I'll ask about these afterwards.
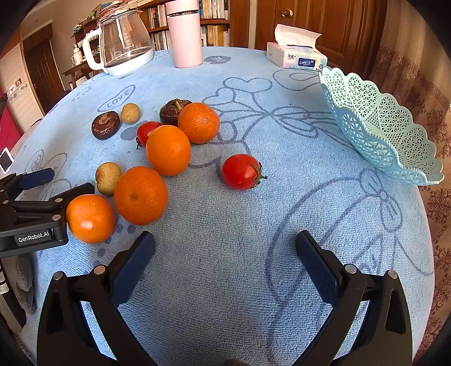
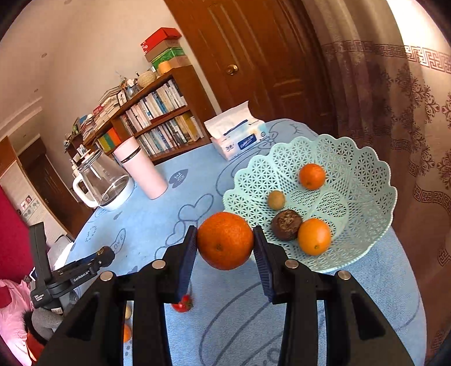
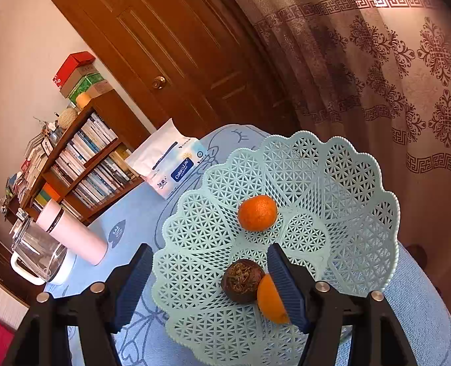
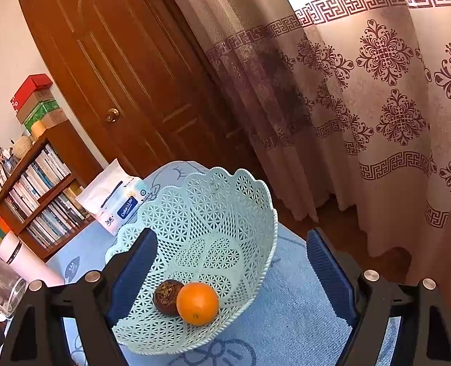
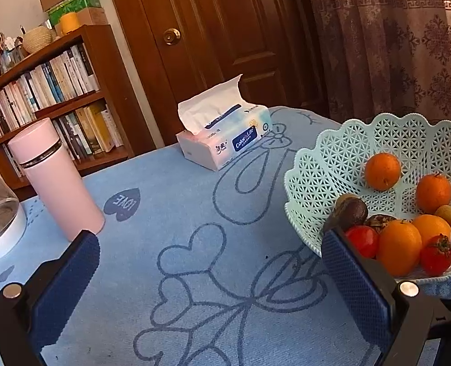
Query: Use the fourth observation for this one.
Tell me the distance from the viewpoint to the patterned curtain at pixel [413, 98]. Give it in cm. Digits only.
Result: 32.1
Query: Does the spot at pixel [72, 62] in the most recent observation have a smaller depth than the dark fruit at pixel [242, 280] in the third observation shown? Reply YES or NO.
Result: NO
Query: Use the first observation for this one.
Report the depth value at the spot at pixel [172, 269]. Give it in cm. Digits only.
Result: 9.7
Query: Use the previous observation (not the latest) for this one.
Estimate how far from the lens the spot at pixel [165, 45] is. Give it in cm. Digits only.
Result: 95.1
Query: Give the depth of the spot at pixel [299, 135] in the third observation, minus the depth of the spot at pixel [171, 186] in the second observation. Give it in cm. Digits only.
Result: -25.4
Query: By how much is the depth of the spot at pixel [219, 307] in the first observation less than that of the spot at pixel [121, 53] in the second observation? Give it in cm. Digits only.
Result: 93.1
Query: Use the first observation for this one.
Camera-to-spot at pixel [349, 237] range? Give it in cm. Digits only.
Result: 10.4
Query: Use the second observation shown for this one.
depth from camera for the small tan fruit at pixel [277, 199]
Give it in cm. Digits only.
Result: 23.9
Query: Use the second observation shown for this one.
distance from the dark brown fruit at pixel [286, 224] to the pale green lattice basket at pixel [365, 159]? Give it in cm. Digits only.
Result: 14.4
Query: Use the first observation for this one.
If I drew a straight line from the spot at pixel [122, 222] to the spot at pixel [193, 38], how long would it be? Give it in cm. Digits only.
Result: 35.0
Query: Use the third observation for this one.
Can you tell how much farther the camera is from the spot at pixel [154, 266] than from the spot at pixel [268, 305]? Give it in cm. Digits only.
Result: 5.6
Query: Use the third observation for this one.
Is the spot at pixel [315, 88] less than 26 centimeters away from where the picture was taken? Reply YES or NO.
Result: NO
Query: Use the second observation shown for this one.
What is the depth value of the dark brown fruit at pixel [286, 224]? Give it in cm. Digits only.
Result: 19.9
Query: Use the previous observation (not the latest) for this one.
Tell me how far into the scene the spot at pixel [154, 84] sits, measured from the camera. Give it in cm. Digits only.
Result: 103.4
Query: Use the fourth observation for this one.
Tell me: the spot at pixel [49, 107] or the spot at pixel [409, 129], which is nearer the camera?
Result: spot at pixel [409, 129]
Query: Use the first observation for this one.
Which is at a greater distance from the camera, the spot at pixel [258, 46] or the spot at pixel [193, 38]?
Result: spot at pixel [258, 46]
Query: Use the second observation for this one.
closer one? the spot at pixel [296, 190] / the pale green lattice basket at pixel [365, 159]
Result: pale green lattice basket at pixel [365, 159]
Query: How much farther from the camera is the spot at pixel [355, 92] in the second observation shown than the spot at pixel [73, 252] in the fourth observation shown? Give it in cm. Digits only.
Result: 8.7
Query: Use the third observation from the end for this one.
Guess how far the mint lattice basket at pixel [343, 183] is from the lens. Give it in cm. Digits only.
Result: 16.5
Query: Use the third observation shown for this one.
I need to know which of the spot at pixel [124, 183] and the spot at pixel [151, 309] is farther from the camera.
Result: spot at pixel [124, 183]
